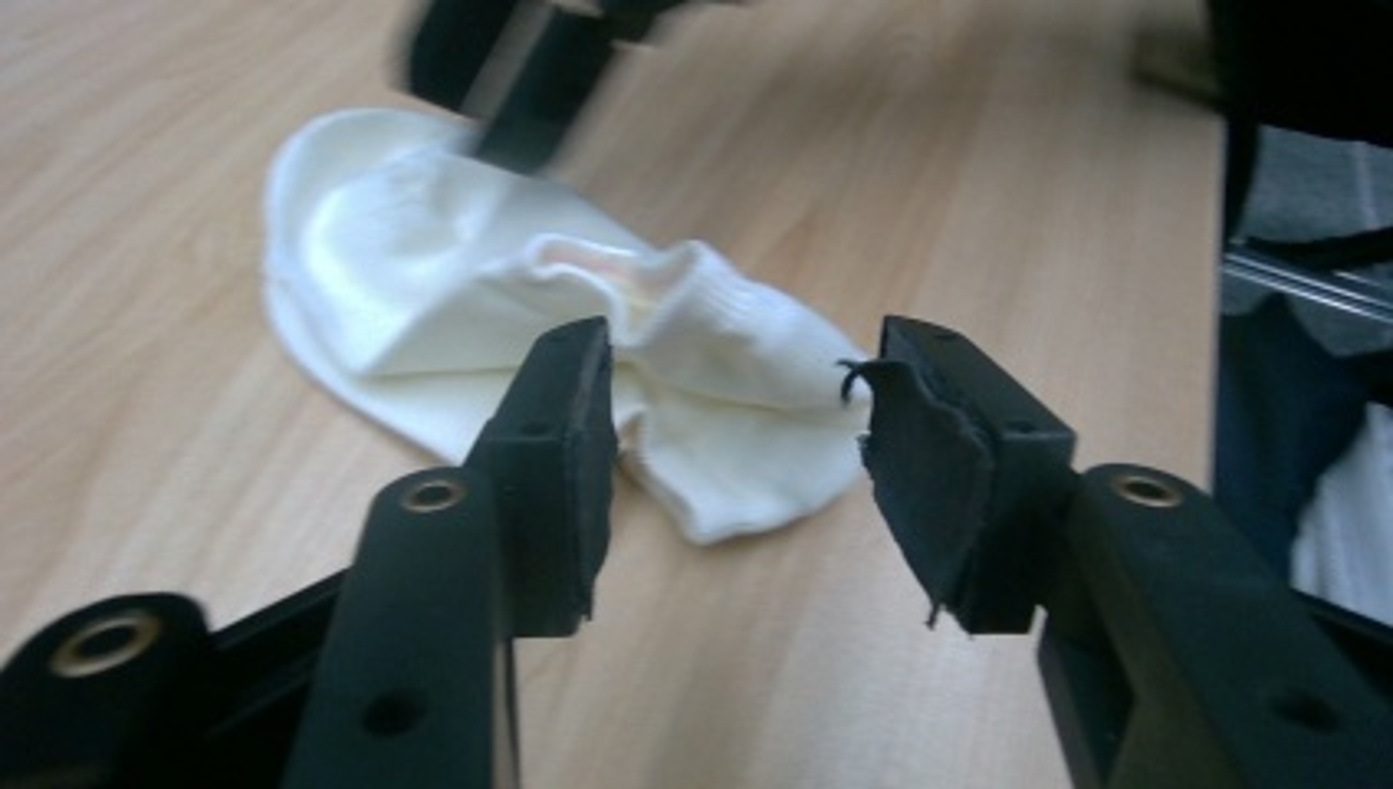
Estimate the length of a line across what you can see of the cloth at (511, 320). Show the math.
True size ≈ 16.9 cm
Edge pixels: (266, 201), (845, 483)
Size in the image = √((845 - 266)² + (483 - 201)²) = 644 px
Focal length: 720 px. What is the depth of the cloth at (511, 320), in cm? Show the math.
Distance from the camera = focal length · true size / size in the image = 720 · 16.9 / 644 = 18.9 cm
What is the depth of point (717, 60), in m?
0.27
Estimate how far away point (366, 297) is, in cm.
18.5
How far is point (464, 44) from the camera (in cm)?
17.0
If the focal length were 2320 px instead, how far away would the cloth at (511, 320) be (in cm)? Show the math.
Distance from the camera = focal length · true size / size in the image = 2320 · 16.9 / 644 = 60.9 cm
